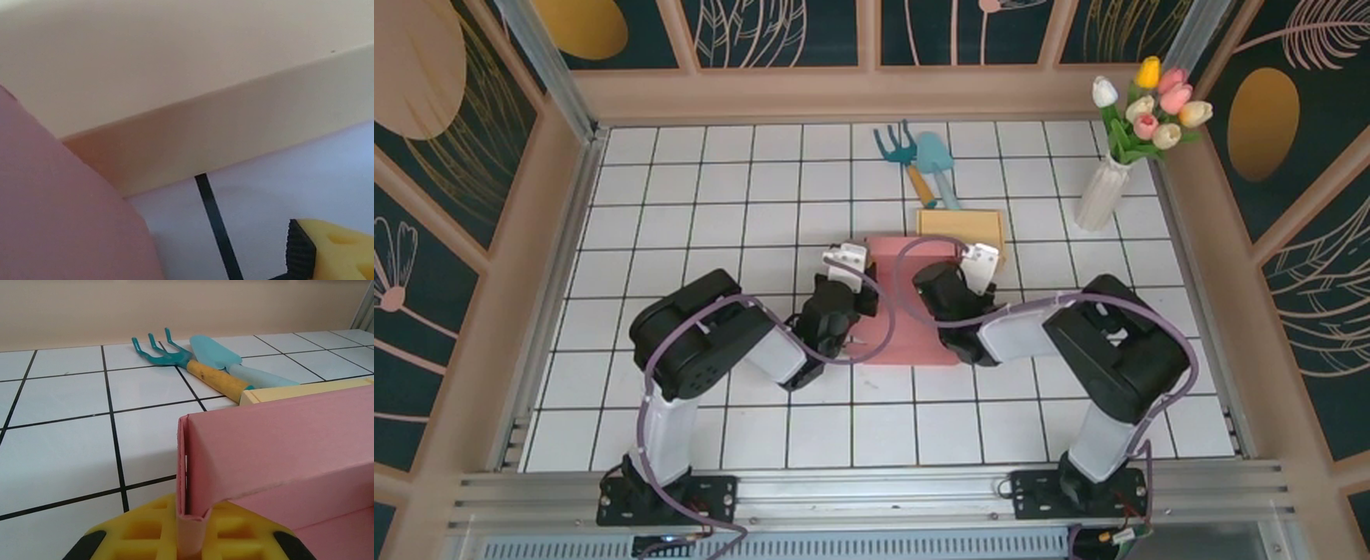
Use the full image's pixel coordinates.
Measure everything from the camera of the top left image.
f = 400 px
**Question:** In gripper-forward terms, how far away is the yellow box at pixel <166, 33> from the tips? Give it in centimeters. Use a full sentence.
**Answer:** Counting only the direction the gripper points, the yellow box at pixel <166, 33> is ahead of the jaw tips by 3.3 centimeters.

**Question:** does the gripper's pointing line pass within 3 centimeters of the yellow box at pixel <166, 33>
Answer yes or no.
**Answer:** no

